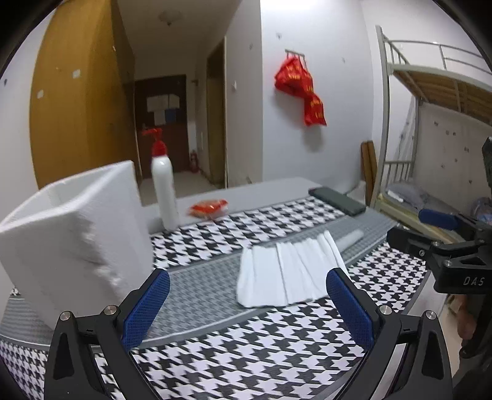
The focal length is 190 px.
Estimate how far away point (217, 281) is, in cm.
24.9
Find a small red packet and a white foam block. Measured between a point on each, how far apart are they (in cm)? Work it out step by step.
Small red packet: pixel (207, 209), depth: about 40.2 cm
White foam block: pixel (96, 207), depth: about 11.4 cm
Gap across the image: about 3.3 cm
Depth gap = 40.2 - 11.4 = 28.8 cm
Straight-line distance = sqrt(gap across the image^2 + depth gap^2) = sqrt(3.3^2 + 28.8^2) = 29.0 cm
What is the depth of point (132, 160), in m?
2.523
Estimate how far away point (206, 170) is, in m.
3.124
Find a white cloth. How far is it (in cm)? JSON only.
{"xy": [284, 274], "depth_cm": 25.0}
